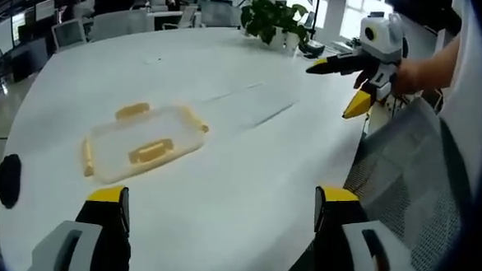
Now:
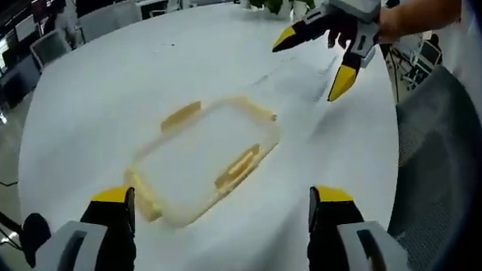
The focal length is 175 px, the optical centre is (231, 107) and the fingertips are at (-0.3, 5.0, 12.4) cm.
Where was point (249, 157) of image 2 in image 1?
[160, 147]
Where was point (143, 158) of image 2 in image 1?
[99, 136]
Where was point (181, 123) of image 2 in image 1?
[131, 116]
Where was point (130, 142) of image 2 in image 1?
[93, 123]
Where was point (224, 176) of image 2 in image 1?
[135, 154]
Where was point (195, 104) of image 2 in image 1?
[143, 104]
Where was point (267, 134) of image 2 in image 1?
[192, 140]
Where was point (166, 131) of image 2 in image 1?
[120, 120]
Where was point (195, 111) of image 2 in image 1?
[144, 110]
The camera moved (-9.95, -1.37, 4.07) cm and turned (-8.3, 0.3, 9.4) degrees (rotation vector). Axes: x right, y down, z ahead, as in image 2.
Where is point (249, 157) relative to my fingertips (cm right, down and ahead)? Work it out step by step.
Same point in image 1: (160, 147)
Lens distortion: too large to triangulate
Depth ≈ 16.2 cm
Right of the camera ≈ 1.7 cm
Down from the camera ≈ 4.8 cm
From the fingertips = (right, down, depth) - fingertips = (1.7, 4.8, 16.2) - (-0.3, 5.0, 12.4) = (2.0, -0.2, 3.8) cm
Between the fingers? no
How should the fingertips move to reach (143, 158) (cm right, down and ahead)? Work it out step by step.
Same point in image 1: (99, 136)
Lens distortion: too large to triangulate
Depth ≈ 18.8 cm
Right of the camera ≈ -10.8 cm
Down from the camera ≈ 6.2 cm
From the fingertips = (right, down, depth) - fingertips = (-10.8, 6.2, 18.8) - (-0.3, 5.0, 12.4) = (-10.5, 1.2, 6.4) cm
Between the fingers? no
